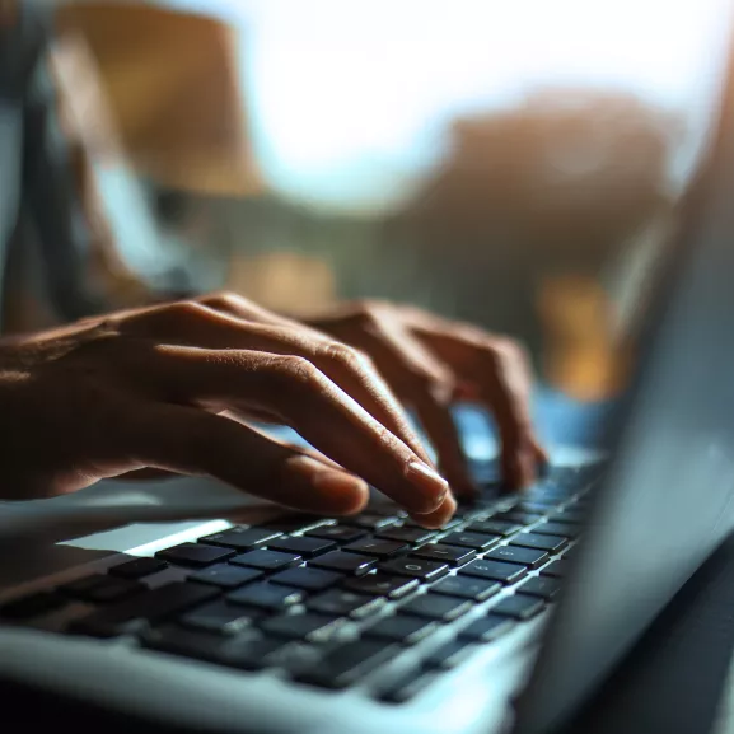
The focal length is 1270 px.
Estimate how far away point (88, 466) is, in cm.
35.4
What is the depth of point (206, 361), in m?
0.35
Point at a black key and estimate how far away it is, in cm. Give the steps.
Position in the image: (144, 608)
Endpoints: (71, 630), (215, 589)
Size in pixels = √((215 - 71)² + (630 - 589)²) = 150 px
Real size ≈ 3.3 cm
Depth = focal length · real size / size in pixels = 1270 · 3.3 / 150 = 27.9 cm
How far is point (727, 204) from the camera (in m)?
0.26
